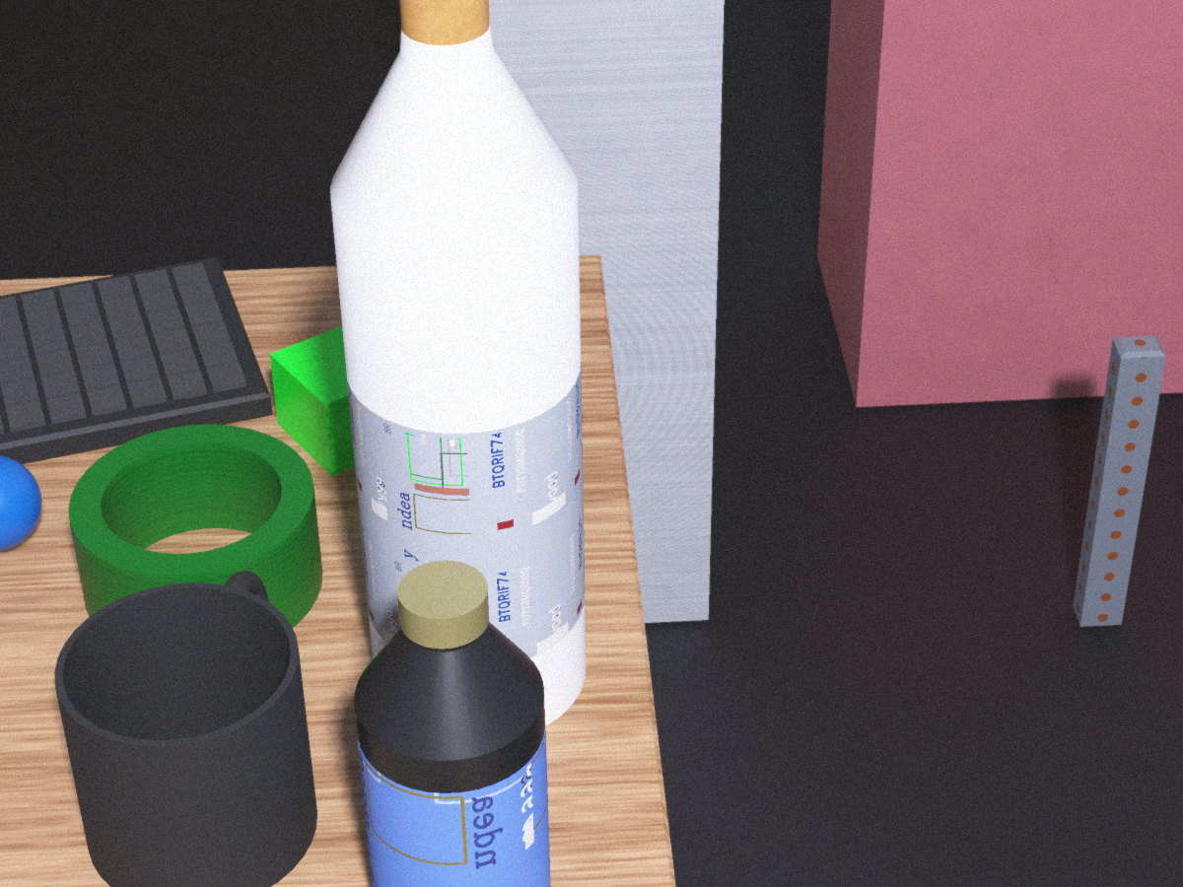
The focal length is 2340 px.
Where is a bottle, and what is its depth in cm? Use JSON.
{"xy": [465, 340], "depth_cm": 81.9}
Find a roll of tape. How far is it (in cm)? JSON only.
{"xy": [195, 497], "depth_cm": 103.6}
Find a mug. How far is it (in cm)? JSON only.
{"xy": [204, 784], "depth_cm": 83.0}
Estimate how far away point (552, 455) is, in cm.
86.8
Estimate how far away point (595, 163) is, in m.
2.012
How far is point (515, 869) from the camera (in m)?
0.820
